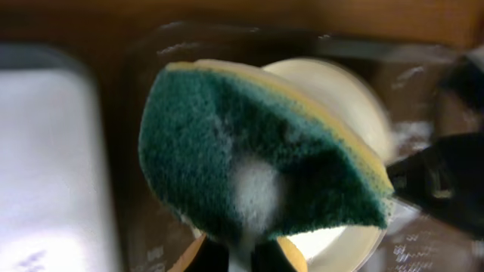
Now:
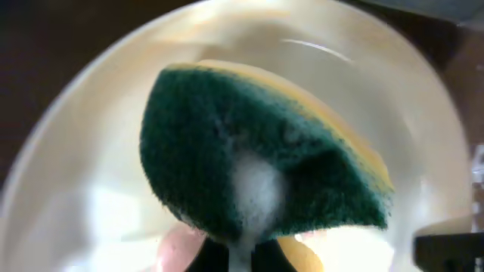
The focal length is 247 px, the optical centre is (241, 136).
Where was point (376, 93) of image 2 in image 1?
[338, 102]
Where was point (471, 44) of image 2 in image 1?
[383, 70]
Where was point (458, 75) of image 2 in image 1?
[379, 87]
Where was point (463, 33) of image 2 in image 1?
[378, 65]
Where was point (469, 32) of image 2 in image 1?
[384, 63]
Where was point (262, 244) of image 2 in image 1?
on the gripper
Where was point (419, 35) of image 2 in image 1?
[355, 69]
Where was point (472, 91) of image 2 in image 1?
[388, 95]
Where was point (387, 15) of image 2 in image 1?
[338, 61]
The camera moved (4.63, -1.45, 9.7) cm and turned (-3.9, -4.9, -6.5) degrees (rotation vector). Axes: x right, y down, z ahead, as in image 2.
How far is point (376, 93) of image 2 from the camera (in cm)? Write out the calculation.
Match in image 1: (338, 102)
Lens distortion: small
Corrected for the turn = (338, 102) rotated by (3.9, 4.9, 6.5) degrees = (369, 96)
Parallax in x = 369 - 376 = -7 px, too small to triangulate
Depth: about 11.9 cm
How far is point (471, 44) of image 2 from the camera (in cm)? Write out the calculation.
Match in image 1: (383, 70)
Lens distortion: small
Corrected for the turn = (383, 70) rotated by (3.9, 4.9, 6.5) degrees = (424, 66)
Parallax in x = 424 - 471 = -47 px
Pixels from centre = 424 - 241 = 183 px
Depth = (focal length * move right - pixels from centre * move ahead) / parallax = (247 * 4.63 - 183 * 9.7) / (-47) = (1143.61 - 1775.1) / (-47) = -631.49 / (-47) = 13.4 cm
